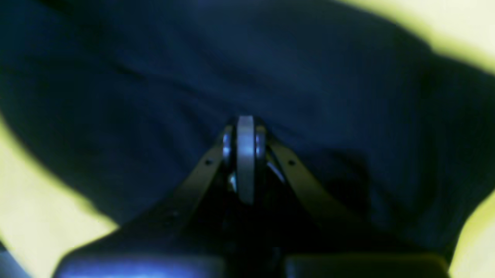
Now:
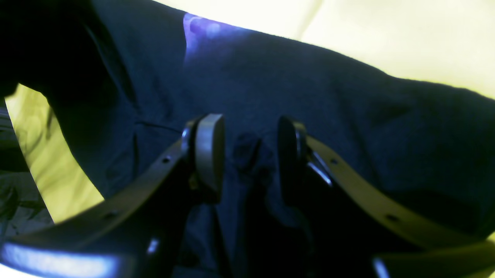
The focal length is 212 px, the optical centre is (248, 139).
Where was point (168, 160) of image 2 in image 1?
on the gripper
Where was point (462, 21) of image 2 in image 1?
out of view
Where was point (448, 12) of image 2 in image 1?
out of view
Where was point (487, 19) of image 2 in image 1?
out of view
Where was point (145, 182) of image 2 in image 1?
on the gripper
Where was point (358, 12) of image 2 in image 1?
out of view
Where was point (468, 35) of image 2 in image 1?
out of view
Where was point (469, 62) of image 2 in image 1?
out of view
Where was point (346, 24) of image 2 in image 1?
out of view
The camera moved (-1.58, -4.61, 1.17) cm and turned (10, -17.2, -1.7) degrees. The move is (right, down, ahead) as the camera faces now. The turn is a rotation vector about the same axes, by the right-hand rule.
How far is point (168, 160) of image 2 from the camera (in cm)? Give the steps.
In image 1: it moves with the camera, so can't triangulate
Depth by eye ≈ 8.4 cm
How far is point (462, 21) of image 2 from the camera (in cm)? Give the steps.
In image 1: out of view, so can't triangulate
Depth by eye ≈ 12.1 cm
